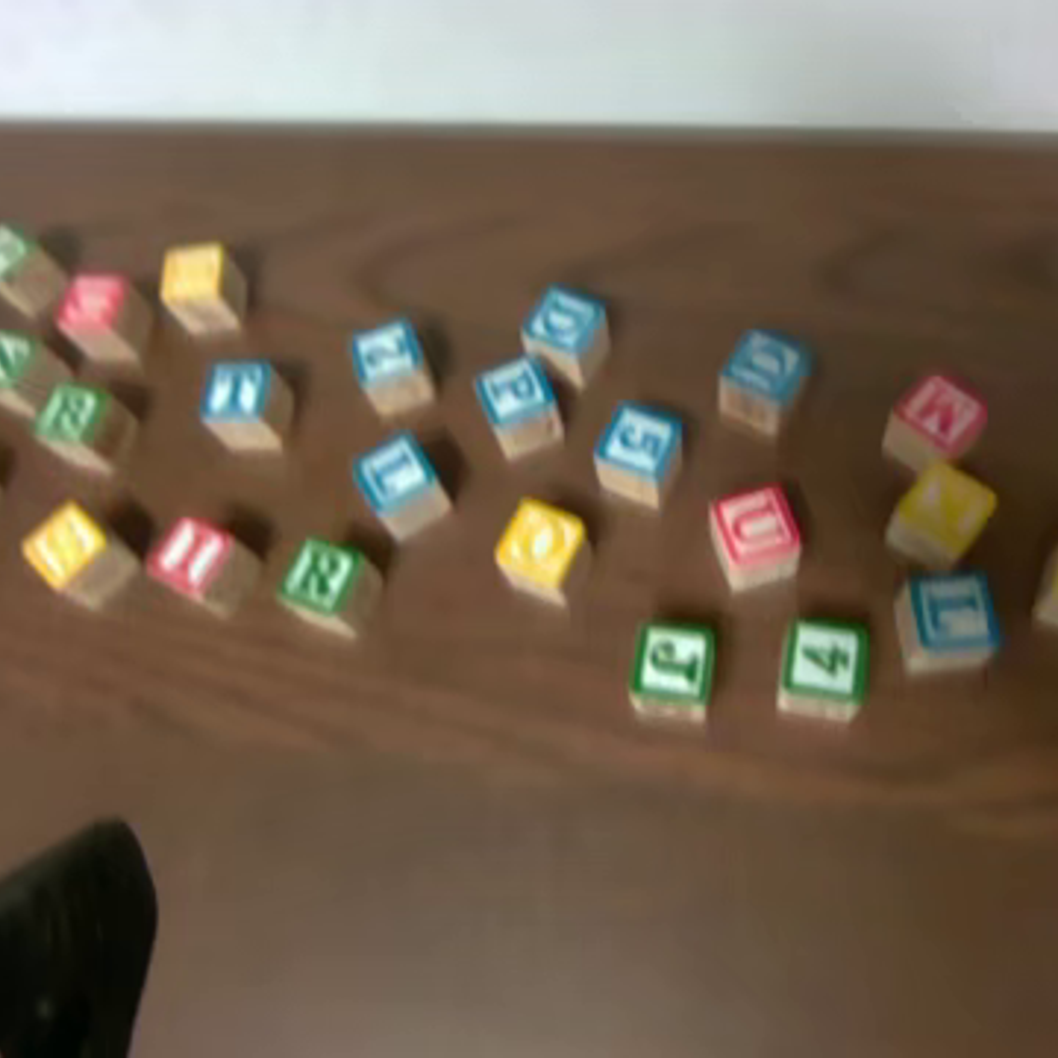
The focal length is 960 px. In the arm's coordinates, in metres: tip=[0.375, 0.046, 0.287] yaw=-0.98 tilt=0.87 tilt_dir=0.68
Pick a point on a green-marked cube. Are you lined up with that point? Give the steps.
Green-marked cube: pixel (830, 648)
Going straight down, the gripper lands at: (683, 948)
Gap right in the picture ≈ 0.060 m
Gap up in the picture ≈ 0.106 m
Picture right, in the arm's axes = (cos(yaw), sin(yaw)) = (cos(-0.98), sin(-0.98)) = (0.557, -0.830)
Picture up, in the arm's axes = (-sin(yaw), cos(yaw)) = (0.830, 0.557)
Move = gap right * picture right + gap up * picture up = 0.060 * (0.557, -0.830) + 0.106 * (0.830, 0.557) = (0.121, 0.009) m
Target = tip + move = (0.375, 0.046) + (0.121, 0.009) = (0.496, 0.055) m
Length of the move = sqrt(0.121^2 + 0.009^2) = 0.121 m
Lined up (within 0.02 m)? 0.121 >= 0.02, so no
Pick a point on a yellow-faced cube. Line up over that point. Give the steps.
Yellow-faced cube: pixel (542, 553)
Going straight down, the gripper lands at: (683, 948)
Gap right in the picture ≈ -0.053 m
Gap up in the picture ≈ 0.150 m
Picture right, in the arm's axes = (cos(yaw), sin(yaw)) = (cos(-0.98), sin(-0.98)) = (0.557, -0.830)
Picture up, in the arm's axes = (-sin(yaw), cos(yaw)) = (0.830, 0.557)
Move = gap right * picture right + gap up * picture up = -0.053 * (0.557, -0.830) + 0.150 * (0.830, 0.557) = (0.095, 0.128) m
Target = tip + move = (0.375, 0.046) + (0.095, 0.128) = (0.470, 0.174) m
Length of the move = sqrt(0.095^2 + 0.128^2) = 0.159 m
Lined up to begin with (within 0.02 m)? 0.159 >= 0.02, so no
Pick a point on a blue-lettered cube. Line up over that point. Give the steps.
Blue-lettered cube: pixel (568, 327)
Going straight down, the gripper lands at: (683, 948)
Gap right in the picture ≈ -0.043 m
Gap up in the picture ≈ 0.261 m
Picture right, in the arm's axes = (cos(yaw), sin(yaw)) = (cos(-0.98), sin(-0.98)) = (0.557, -0.830)
Picture up, in the arm's axes = (-sin(yaw), cos(yaw)) = (0.830, 0.557)
Move = gap right * picture right + gap up * picture up = -0.043 * (0.557, -0.830) + 0.261 * (0.830, 0.557) = (0.193, 0.181) m
Target = tip + move = (0.375, 0.046) + (0.193, 0.181) = (0.568, 0.227) m
Length of the move = sqrt(0.193^2 + 0.181^2) = 0.265 m
Lined up to begin with (within 0.02 m)? 0.265 >= 0.02, so no
